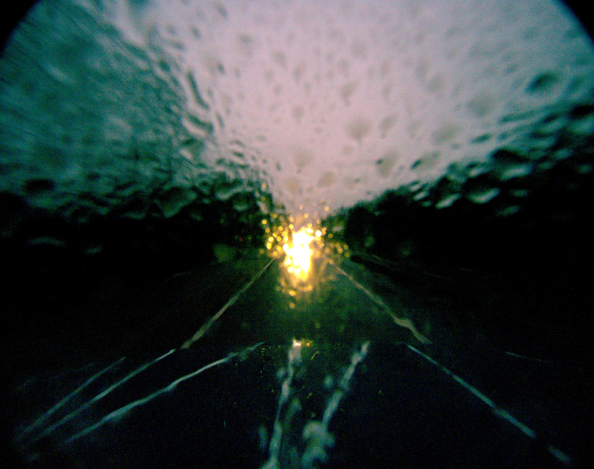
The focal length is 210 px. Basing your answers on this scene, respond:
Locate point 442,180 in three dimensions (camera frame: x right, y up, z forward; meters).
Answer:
(17.58, 6.84, 25.37)

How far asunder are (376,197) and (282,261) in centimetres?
3553

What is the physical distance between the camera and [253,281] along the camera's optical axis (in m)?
7.82

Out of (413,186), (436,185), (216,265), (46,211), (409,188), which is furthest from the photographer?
(409,188)

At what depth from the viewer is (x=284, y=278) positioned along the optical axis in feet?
26.1

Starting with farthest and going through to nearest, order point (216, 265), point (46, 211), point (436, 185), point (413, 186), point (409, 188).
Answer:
point (409, 188)
point (413, 186)
point (436, 185)
point (216, 265)
point (46, 211)

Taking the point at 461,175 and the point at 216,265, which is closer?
the point at 216,265

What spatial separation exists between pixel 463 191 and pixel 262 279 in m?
24.0

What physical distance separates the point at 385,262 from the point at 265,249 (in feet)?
55.2

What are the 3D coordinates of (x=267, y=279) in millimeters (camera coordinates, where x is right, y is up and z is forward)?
(-1173, -1647, 7989)

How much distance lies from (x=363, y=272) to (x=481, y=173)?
74.7ft

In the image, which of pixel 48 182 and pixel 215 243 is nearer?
pixel 48 182

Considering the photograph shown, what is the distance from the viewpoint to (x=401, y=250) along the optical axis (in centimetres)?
2159

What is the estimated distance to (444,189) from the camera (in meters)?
22.7

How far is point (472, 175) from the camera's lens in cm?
2411

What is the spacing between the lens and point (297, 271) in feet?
31.1

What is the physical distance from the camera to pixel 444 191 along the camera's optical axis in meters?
22.7

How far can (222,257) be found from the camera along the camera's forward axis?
66.1 ft

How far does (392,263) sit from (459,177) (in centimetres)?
1782

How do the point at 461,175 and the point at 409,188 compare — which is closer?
the point at 461,175

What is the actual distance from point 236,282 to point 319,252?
11421 millimetres

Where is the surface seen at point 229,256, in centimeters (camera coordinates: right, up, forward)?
(-634, -179, 1928)

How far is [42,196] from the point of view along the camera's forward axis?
25.9ft
